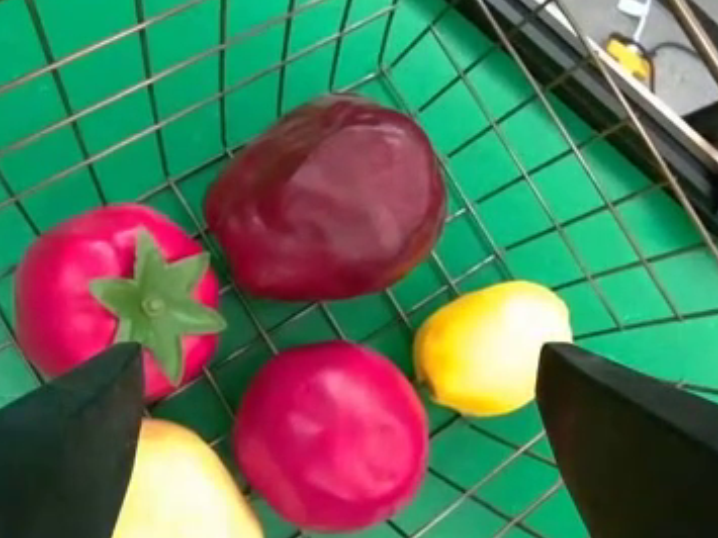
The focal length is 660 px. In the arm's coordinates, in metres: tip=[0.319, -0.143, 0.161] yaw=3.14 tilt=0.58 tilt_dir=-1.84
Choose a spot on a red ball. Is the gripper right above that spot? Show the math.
Red ball: at (330, 435)
Spot straight below the gripper: (263, 393)
Offset right in the image ≈ 0.021 m
Offset up in the image ≈ -0.014 m
Image right, in the arm's axes = (cos(yaw), sin(yaw)) = (cos(3.14), sin(3.14)) = (-1.000, 0.002)
Image up, in the arm's axes = (-sin(yaw), cos(yaw)) = (-0.002, -1.000)
Move = offset right · image right + offset up · image up = 0.021 · (-1.000, 0.002) + (-0.014) · (-0.002, -1.000) = (-0.021, 0.014) m
Goal = tip + move = (0.319, -0.143) + (-0.021, 0.014) = (0.298, -0.129) m
Distance to move = √((-0.021)² + 0.014²) = 0.025 m
Lined up (within 0.02 m)? 0.025 ≥ 0.02, so no
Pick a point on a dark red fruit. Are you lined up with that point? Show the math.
Dark red fruit: at (326, 197)
Spot straight below the gripper: (263, 393)
Offset right in the image ≈ 0.017 m
Offset up in the image ≈ 0.064 m
Image right, in the arm's axes = (cos(yaw), sin(yaw)) = (cos(3.14), sin(3.14)) = (-1.000, 0.002)
Image up, in the arm's axes = (-sin(yaw), cos(yaw)) = (-0.002, -1.000)
Move = offset right · image right + offset up · image up = 0.017 · (-1.000, 0.002) + 0.064 · (-0.002, -1.000) = (-0.017, -0.064) m
Goal = tip + move = (0.319, -0.143) + (-0.017, -0.064) = (0.302, -0.207) m
Distance to move = √((-0.017)² + (-0.064)²) = 0.066 m
Lined up (within 0.02 m)? 0.066 ≥ 0.02, so no
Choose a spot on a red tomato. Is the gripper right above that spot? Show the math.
Red tomato: at (118, 302)
Spot straight below the gripper: (263, 393)
Offset right in the image ≈ -0.049 m
Offset up in the image ≈ 0.027 m
Image right, in the arm's axes = (cos(yaw), sin(yaw)) = (cos(3.14), sin(3.14)) = (-1.000, 0.002)
Image up, in the arm's axes = (-sin(yaw), cos(yaw)) = (-0.002, -1.000)
Move = offset right · image right + offset up · image up = -0.049 · (-1.000, 0.002) + 0.027 · (-0.002, -1.000) = (0.049, -0.027) m
Goal = tip + move = (0.319, -0.143) + (0.049, -0.027) = (0.368, -0.170) m
Distance to move = √(0.049² + (-0.027)²) = 0.056 m
Lined up (within 0.02 m)? 0.056 ≥ 0.02, so no
